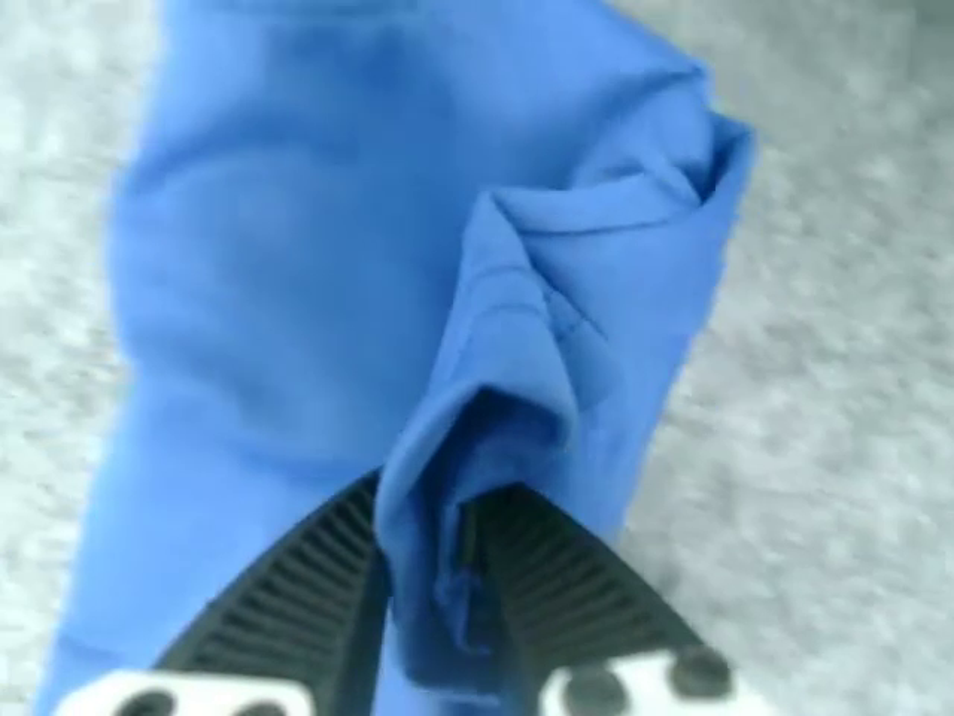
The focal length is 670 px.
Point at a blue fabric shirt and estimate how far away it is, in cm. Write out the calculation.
Location: (419, 231)
Edges: (116, 326), (660, 409)
Size in pixels = sqrt((660 - 116)**2 + (409 - 326)**2) = 550 px
Real size ~ 12.1 cm
Depth = focal length * real size / size in pixels = 670 * 12.1 / 550 = 14.7 cm
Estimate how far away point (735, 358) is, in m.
0.148
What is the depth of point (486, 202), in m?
0.127
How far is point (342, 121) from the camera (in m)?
0.140
